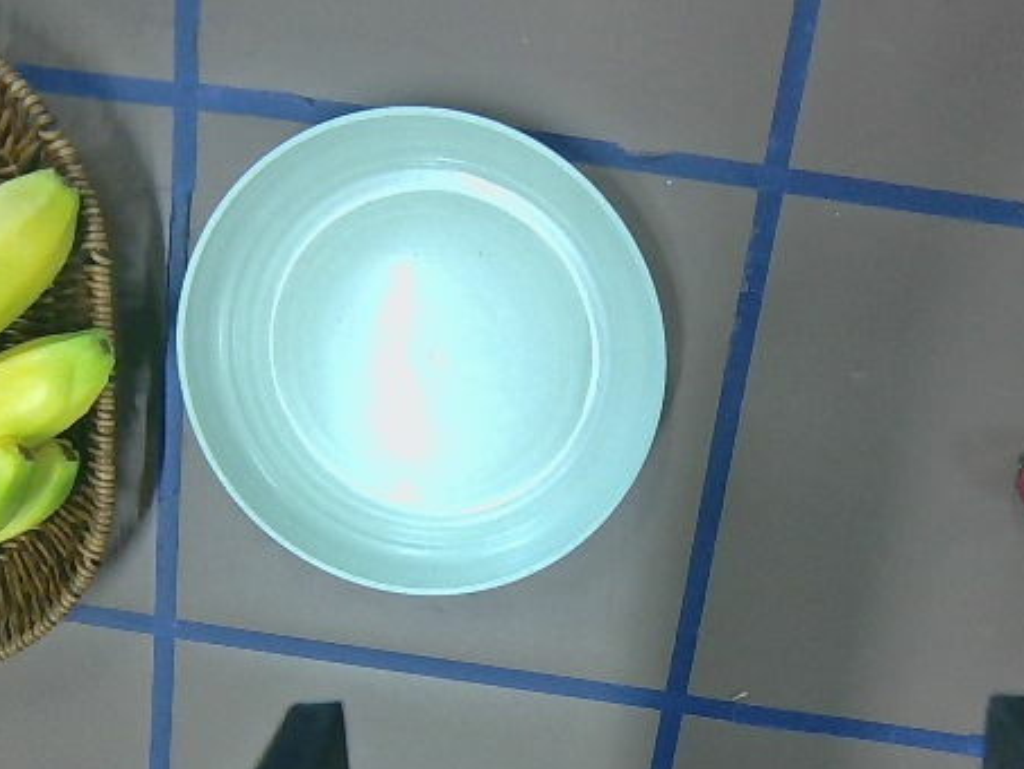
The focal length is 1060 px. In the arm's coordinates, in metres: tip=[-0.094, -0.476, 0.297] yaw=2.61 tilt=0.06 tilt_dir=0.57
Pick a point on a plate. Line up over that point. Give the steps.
Plate: at (421, 331)
Spot straight below the gripper: (647, 386)
Error right in the image ~ -0.094 m
Error up in the image ~ 0.022 m
Image right, in the arm's axes = (cos(yaw), sin(yaw)) = (cos(2.61), sin(2.61)) = (-0.862, 0.507)
Image up, in the arm's axes = (-sin(yaw), cos(yaw)) = (-0.507, -0.862)
Move = error right * image right + error up * image up = -0.094 * (-0.862, 0.507) + 0.022 * (-0.507, -0.862) = (0.070, -0.067) m
Target = tip + move = (-0.094, -0.476) + (0.070, -0.067) = (-0.024, -0.543) m
Length of the move = sqrt(0.070**2 + (-0.067)**2) = 0.097 m
Lined up before moving (within 0.02 m)? 0.097 >= 0.02, so no
